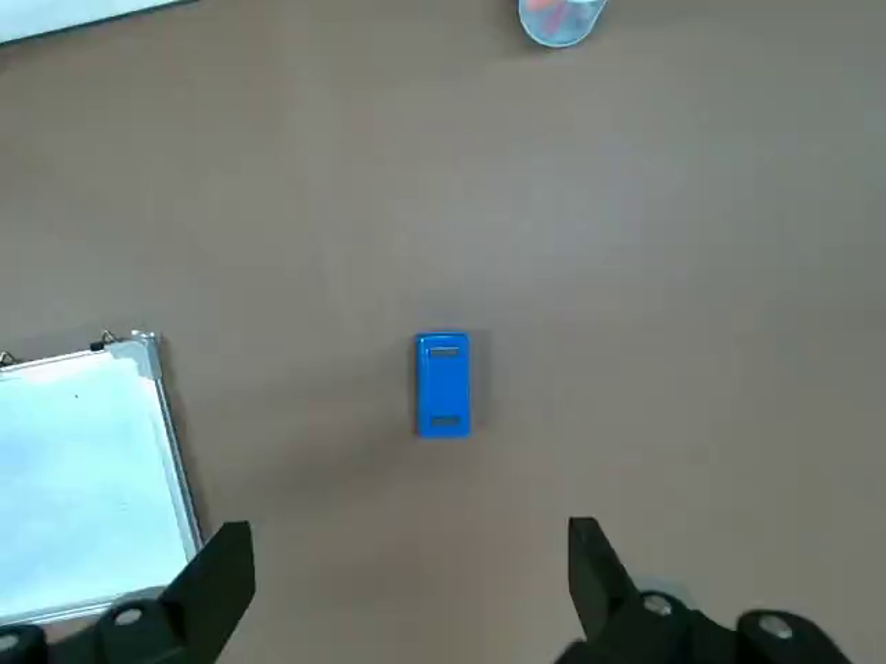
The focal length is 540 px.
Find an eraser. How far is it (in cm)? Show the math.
Position in the image: (443, 385)
Edges: (442, 332), (442, 437)
Apparent size = 437 − 332 = 105 px
Real size ≈ 11.0 cm
Distance from the camera = focal length × real size / apparent size = 540 × 11.0 / 105 = 56.6 cm
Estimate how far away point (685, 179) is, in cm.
55.9
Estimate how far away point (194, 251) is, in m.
0.58
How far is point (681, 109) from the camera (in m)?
0.55
